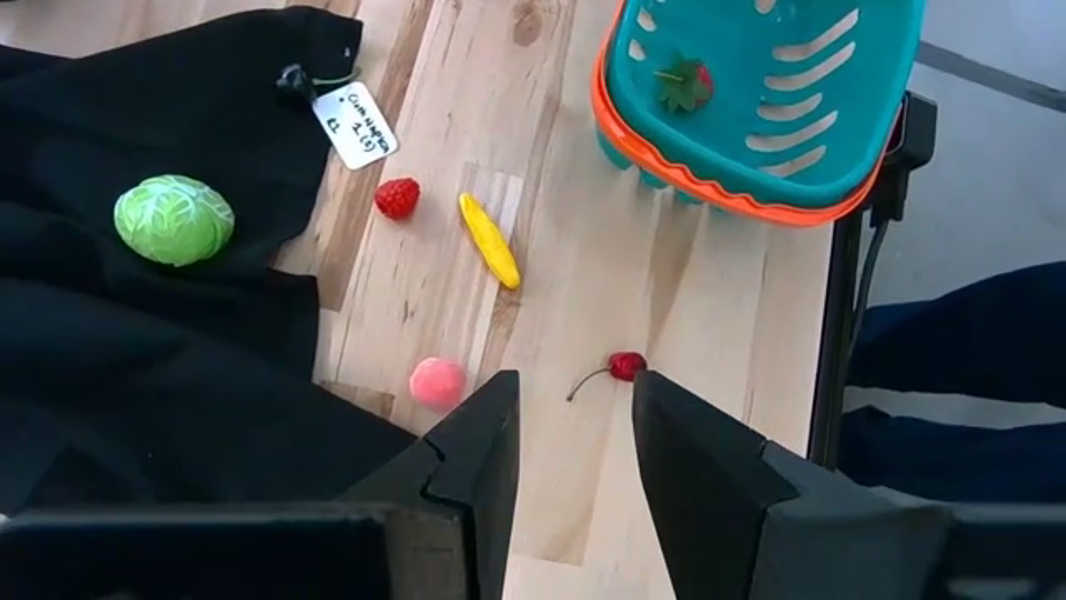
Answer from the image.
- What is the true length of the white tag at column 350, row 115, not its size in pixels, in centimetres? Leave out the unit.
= 5.1
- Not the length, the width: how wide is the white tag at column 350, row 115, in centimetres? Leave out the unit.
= 3.6
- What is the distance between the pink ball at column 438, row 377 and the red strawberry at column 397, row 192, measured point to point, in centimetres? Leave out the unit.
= 11.3
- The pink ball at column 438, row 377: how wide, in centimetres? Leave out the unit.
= 3.2
